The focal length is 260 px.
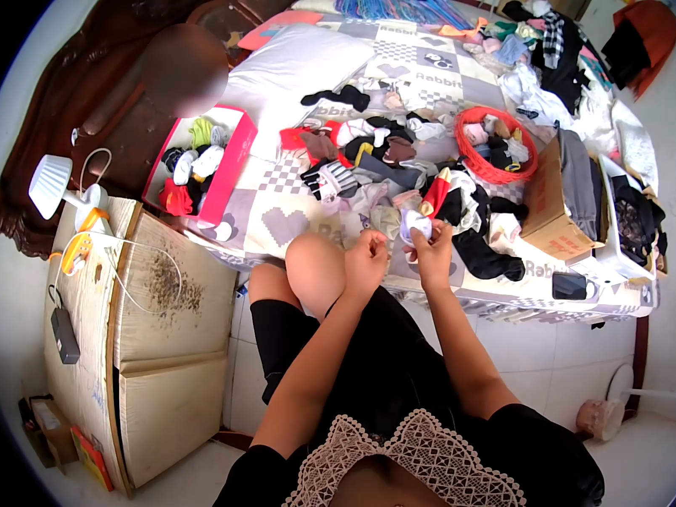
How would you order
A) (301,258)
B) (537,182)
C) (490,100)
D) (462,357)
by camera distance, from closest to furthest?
(462,357) → (301,258) → (537,182) → (490,100)

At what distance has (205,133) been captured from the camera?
605 mm

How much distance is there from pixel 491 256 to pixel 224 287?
2.852 feet

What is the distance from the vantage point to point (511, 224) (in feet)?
1.946

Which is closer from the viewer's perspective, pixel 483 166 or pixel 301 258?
pixel 301 258

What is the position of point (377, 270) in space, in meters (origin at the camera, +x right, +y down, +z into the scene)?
(0.066, 0.029, 0.437)

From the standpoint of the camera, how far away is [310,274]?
0.485 meters

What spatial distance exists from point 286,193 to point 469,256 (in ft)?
1.613

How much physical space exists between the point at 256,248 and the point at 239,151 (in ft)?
0.847

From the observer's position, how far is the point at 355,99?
2.388 ft

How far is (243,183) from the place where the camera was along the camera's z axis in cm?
66.9

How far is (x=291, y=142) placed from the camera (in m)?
0.673

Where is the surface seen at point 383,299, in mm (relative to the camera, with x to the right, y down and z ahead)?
(97, 98, 545)

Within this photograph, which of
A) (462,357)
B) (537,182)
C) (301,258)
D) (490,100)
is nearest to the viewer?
(462,357)

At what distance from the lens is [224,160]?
0.562 meters

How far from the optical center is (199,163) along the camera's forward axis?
535 millimetres

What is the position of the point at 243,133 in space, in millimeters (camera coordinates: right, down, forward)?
(-250, -305, 592)

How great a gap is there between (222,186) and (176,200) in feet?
0.414

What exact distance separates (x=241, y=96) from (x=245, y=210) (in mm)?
385

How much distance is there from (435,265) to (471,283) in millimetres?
261

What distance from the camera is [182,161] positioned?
0.529m

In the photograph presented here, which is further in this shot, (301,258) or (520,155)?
(520,155)
